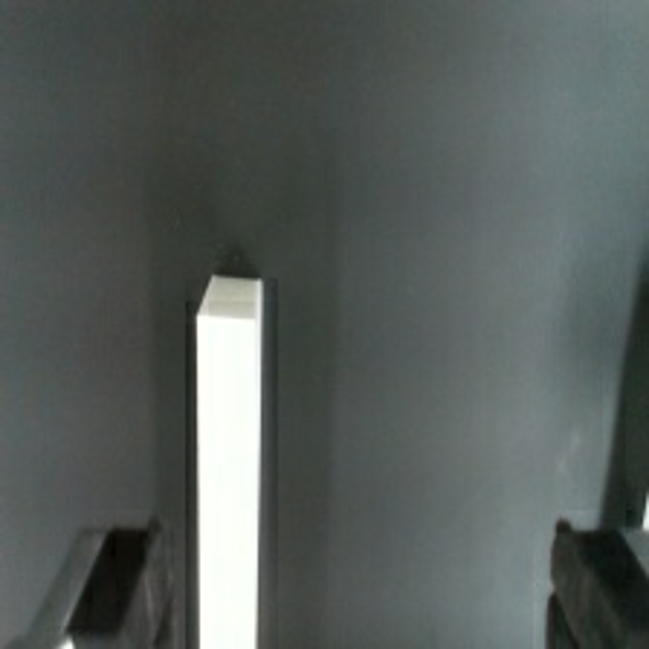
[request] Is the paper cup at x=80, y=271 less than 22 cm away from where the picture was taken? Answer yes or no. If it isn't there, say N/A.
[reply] N/A
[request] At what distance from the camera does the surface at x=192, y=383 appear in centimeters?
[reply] 19.8
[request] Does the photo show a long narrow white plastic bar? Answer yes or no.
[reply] yes
